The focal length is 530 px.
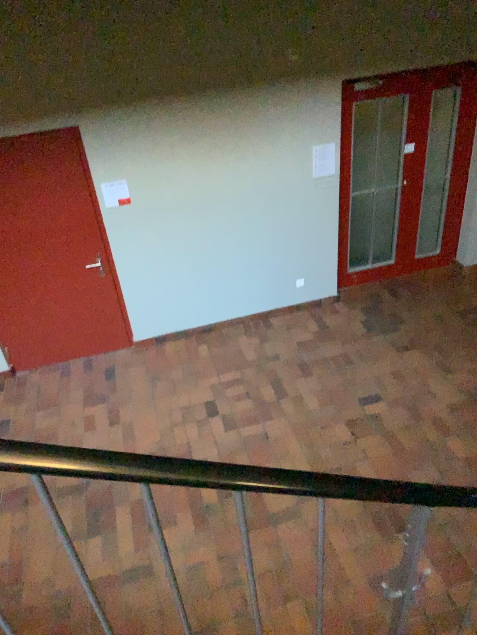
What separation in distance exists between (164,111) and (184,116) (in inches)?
6.5

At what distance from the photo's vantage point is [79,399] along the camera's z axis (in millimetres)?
4730

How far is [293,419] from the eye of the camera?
14.0 feet

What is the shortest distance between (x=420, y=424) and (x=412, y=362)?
2.61 feet

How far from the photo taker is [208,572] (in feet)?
10.7

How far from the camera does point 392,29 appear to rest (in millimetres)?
4148

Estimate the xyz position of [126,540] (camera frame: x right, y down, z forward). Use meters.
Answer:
(-0.73, 1.52, 3.49)

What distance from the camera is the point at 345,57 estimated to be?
4453mm

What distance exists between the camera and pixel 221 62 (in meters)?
4.12

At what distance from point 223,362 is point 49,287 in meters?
1.73

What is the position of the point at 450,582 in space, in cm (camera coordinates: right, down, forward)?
(123, 158, 307)

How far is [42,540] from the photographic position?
11.7 feet

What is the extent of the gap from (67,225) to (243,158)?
162 cm

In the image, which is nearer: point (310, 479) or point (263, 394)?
point (310, 479)

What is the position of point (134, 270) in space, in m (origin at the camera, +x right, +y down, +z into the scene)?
(-0.95, -0.37, 4.89)

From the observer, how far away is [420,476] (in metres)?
3.68

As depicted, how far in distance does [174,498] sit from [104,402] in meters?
1.30

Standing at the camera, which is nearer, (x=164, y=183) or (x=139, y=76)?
(x=139, y=76)

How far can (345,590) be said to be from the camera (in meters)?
3.01

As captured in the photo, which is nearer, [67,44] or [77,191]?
[67,44]

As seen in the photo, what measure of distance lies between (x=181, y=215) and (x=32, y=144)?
1330 mm

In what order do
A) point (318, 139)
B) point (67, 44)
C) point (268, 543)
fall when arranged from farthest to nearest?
point (318, 139)
point (67, 44)
point (268, 543)

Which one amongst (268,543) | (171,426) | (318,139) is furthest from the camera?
(318,139)
